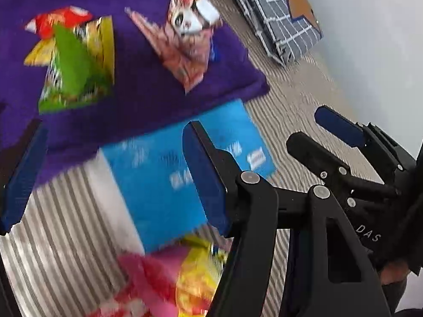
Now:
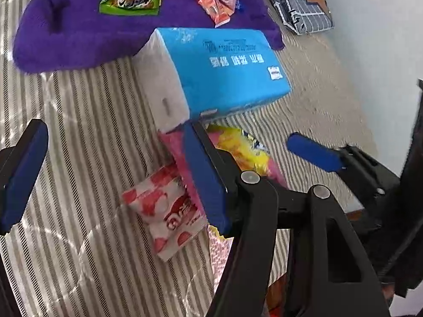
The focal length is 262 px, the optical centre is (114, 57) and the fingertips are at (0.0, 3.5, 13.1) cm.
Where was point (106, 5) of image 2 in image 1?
[46, 103]
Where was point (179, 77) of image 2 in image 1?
[131, 216]
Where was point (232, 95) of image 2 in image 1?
[198, 214]
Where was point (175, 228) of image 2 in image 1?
out of view
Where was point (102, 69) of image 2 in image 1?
[50, 185]
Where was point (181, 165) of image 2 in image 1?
[141, 287]
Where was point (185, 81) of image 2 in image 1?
[139, 217]
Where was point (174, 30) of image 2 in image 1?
[124, 148]
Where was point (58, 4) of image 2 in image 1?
out of view
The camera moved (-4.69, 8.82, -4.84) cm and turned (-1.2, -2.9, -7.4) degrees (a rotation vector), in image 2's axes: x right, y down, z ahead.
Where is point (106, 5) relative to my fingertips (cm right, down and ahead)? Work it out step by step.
Match in image 1: (46, 103)
Lens distortion: small
With the camera's turn undone = (46, 103) rotated by (1.2, 2.9, 7.4) degrees = (55, 89)
Parallax in y = 89 - 5 = 84 px
Pixels from centre = 89 - 57 = 32 px
Depth = (focal length * move down - pixels from centre * move ahead) / parallax = (262 * 8.82 - 32 * (-4.84)) / 84 = (2310.84 - (-154.88)) / 84 = 2465.72 / 84 = 29.4 cm
Right of the camera: about -1.0 cm
Down from the camera: about -6.0 cm
From the fingertips = (right, down, depth) - fingertips = (-1.0, -6.0, 29.4) - (0.0, 3.5, 13.1) = (-1.0, -9.5, 16.3) cm
If I closed now, would that point be between the fingertips? no
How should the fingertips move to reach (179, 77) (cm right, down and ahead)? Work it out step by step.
Match in image 1: (131, 216)
Lens distortion: too large to triangulate
Depth by eye: about 20.4 cm
Right of the camera = (x - centre x) * depth / focal length = (179 - 114) * 20.4 / 262 = 5.1 cm
Down from the camera = (y - centre y) * depth / focal length = (77 - 57) * 20.4 / 262 = 1.6 cm
From the fingertips = (right, down, depth) - fingertips = (5.1, 1.6, 20.4) - (0.0, 3.5, 13.1) = (5.1, -1.9, 7.3) cm
If I closed now, would that point be between the fingertips? no
